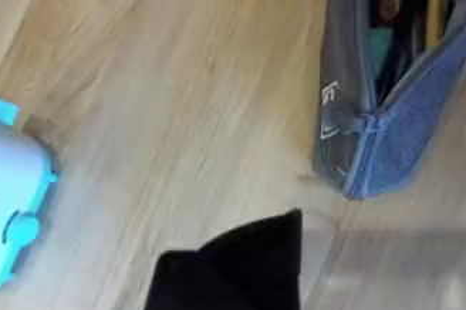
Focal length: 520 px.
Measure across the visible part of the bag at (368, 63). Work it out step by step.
Actual size ≈ 9.6 cm
Endpoints: (320, 58), (458, 75)
Apparent size = √((458 − 320)² + (75 − 58)²) = 139 px
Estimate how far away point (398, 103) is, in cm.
30.5
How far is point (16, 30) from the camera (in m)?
0.447
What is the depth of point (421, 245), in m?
0.387
